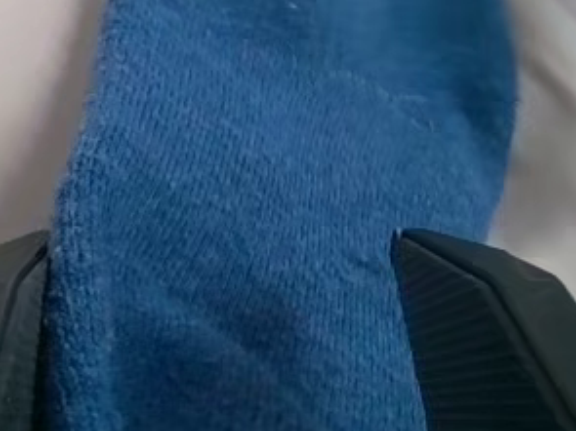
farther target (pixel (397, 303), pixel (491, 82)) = Pixel (491, 82).
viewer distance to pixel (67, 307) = 88 mm.
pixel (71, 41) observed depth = 117 mm.
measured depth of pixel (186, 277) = 106 mm.
